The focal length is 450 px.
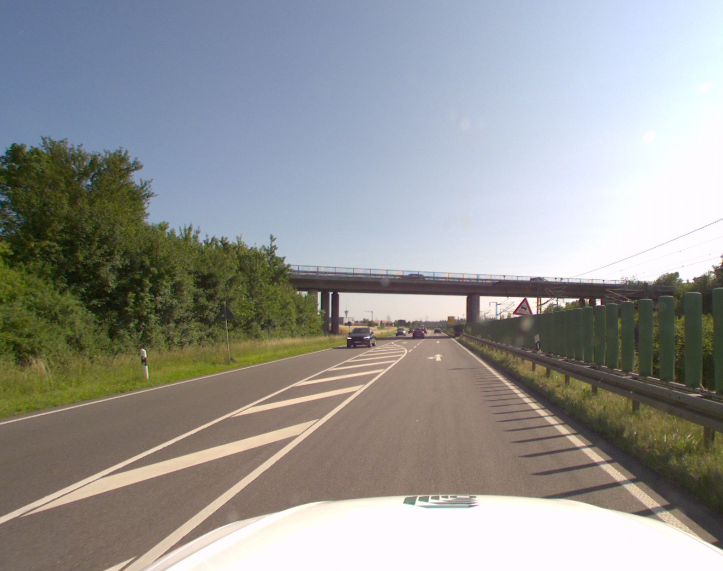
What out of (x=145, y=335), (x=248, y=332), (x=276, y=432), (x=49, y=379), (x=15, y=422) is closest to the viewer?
(x=276, y=432)

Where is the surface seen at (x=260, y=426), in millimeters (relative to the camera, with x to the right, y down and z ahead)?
(-1508, 2194, 7173)

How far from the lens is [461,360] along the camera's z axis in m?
19.9

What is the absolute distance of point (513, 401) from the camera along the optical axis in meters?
8.45

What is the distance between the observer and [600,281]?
69026mm

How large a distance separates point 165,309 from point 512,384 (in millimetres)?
16930

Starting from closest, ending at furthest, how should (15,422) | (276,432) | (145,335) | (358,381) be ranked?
(276,432) < (15,422) < (358,381) < (145,335)

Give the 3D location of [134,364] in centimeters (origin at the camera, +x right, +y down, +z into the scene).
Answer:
(-751, 273, 1651)

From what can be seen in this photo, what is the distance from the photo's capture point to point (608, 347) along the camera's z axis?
765 cm

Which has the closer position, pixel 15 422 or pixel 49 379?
pixel 15 422

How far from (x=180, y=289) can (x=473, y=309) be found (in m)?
51.5

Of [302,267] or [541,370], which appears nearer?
[541,370]

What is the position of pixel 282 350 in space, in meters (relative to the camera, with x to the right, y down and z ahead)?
(-5.21, 4.52, 32.16)

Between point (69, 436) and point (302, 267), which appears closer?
point (69, 436)

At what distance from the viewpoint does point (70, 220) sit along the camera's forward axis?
1947 cm

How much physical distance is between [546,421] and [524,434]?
3.20ft

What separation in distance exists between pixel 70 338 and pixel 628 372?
18113 millimetres

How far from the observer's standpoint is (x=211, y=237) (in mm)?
31237

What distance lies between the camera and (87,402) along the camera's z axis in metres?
10.8

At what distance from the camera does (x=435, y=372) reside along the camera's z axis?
14760 millimetres

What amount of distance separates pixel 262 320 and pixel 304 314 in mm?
11776

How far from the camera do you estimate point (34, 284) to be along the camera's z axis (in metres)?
17.2

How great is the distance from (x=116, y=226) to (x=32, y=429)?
13.8 metres
